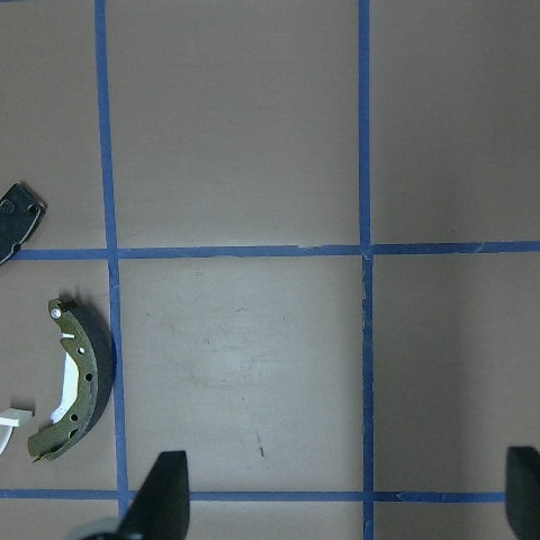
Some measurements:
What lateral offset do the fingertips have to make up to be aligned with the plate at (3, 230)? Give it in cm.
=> 29.3 centimeters left
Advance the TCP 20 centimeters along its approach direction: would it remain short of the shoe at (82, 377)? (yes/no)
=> Yes
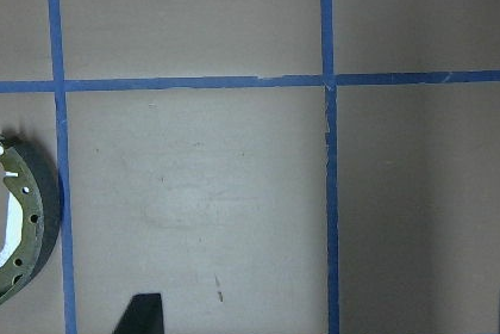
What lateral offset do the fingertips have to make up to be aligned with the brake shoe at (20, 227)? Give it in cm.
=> 24.7 centimeters left
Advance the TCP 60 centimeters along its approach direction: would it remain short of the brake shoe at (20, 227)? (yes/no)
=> No
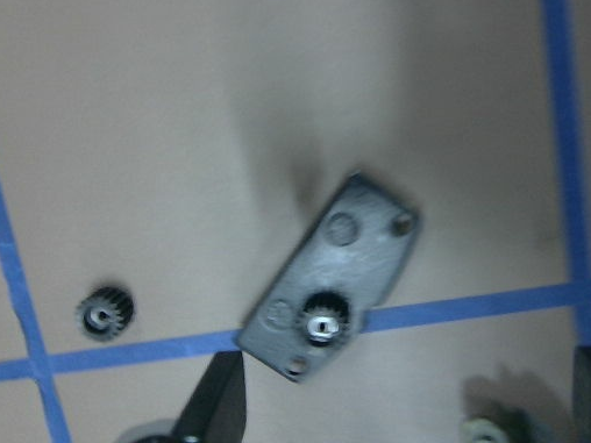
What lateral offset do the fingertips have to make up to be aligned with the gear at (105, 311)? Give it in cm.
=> 13.5 centimeters left
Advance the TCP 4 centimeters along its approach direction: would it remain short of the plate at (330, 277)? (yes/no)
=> Yes
